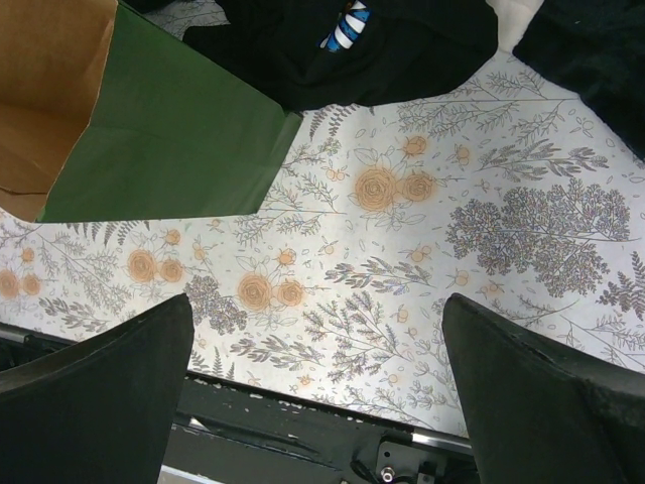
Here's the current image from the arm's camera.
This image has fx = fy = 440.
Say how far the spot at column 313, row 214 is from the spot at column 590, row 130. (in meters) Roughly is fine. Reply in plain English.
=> approx 0.26 m
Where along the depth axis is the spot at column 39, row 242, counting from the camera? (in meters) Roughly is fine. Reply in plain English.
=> 0.55 m or so.
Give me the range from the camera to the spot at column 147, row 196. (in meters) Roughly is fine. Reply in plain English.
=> 0.28 m, roughly.
